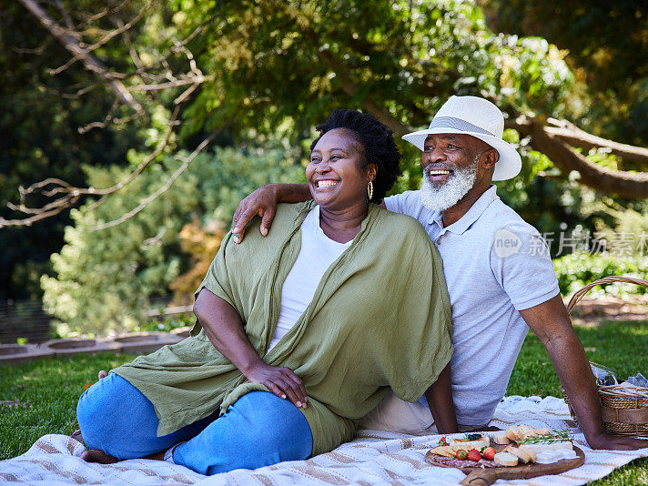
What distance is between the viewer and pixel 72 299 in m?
15.7

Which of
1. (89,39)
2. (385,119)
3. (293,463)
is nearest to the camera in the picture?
(293,463)

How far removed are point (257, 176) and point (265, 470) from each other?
44.5ft

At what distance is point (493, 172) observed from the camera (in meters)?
3.94

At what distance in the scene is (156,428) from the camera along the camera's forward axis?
3407 millimetres

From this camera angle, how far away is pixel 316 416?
3.29 metres

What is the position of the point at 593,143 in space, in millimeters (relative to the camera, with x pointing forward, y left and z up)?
(8328, -3292, 1216)

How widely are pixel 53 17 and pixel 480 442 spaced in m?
14.2

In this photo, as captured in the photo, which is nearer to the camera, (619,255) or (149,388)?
(149,388)

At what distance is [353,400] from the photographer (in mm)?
3563

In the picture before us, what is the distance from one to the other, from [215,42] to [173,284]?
8.73 metres

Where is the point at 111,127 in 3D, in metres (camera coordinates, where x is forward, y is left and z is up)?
(19.62, 6.05, 3.28)

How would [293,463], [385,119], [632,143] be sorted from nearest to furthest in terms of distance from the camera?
[293,463] → [385,119] → [632,143]

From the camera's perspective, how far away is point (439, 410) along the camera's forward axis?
362 centimetres

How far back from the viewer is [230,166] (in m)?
16.5

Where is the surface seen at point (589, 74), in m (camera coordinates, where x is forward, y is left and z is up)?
(11.95, -4.64, 2.95)

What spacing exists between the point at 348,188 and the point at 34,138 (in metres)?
17.9

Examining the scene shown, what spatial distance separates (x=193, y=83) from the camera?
9.06m

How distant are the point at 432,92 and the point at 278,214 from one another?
13.8ft

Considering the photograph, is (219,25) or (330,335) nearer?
(330,335)

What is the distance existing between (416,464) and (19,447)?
2.28 metres

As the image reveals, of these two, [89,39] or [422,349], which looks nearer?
[422,349]

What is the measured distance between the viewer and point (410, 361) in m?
3.49
